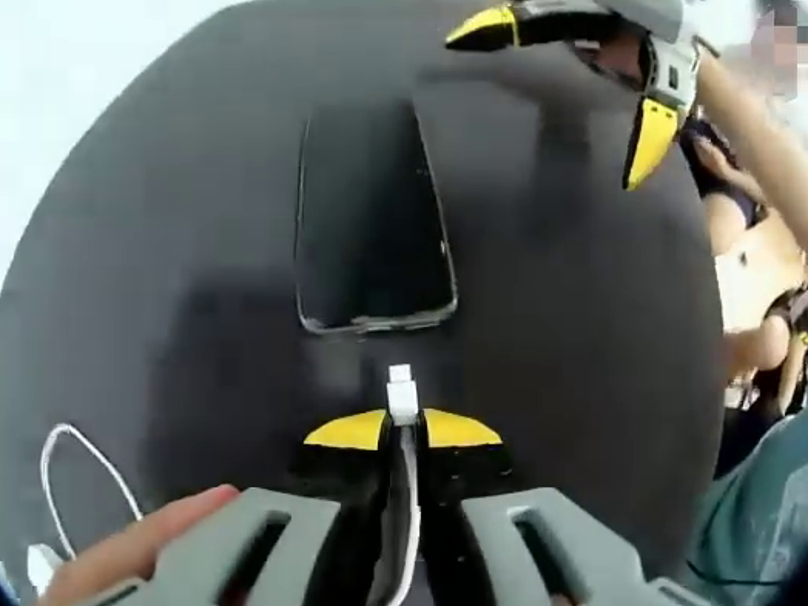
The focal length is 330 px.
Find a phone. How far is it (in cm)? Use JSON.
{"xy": [369, 216], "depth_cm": 17.3}
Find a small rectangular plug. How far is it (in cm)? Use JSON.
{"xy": [398, 395], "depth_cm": 11.4}
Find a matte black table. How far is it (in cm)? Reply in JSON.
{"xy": [128, 252], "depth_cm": 16.7}
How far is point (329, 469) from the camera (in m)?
0.070
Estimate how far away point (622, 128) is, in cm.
23.1
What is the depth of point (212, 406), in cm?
13.2
